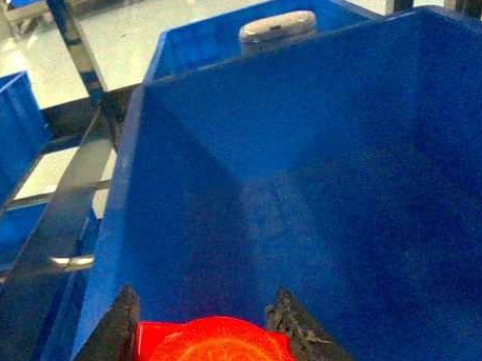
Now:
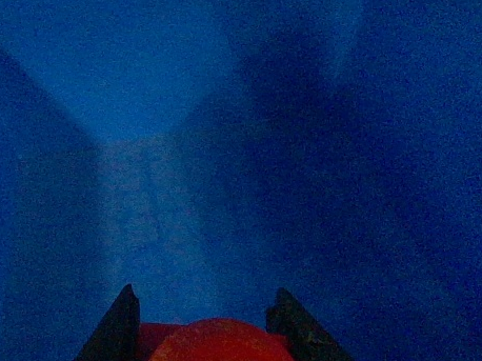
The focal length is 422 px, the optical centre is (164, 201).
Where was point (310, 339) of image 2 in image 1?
on the gripper
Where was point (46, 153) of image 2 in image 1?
[204, 189]
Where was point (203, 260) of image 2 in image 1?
[320, 240]
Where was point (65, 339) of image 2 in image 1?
[230, 286]
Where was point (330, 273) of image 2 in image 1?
[417, 241]
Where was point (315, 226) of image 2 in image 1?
[403, 215]
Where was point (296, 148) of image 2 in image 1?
[385, 169]
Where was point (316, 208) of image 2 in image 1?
[403, 204]
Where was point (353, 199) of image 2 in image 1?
[433, 196]
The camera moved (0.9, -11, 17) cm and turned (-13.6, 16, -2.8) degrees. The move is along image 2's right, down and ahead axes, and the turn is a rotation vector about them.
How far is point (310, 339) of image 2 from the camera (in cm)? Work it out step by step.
Same point in image 1: it moves with the camera, so can't triangulate
Depth: about 7.7 cm
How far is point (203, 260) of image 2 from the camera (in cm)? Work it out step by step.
Same point in image 1: (320, 240)
Lens distortion: small
Corrected for the turn = (320, 240) rotated by (13.6, -16, 2.8) degrees = (196, 144)
Disparity in y = 144 - 260 = -116 px
Pixels from centre = 144 - 201 = -57 px
Depth = (focal length * move down - pixels from centre * move ahead) / disparity = (422 * (-11) - (-57) * 17) / (-116) = (-4642 - (-969)) / (-116) = -3673 / (-116) = 31.7 cm
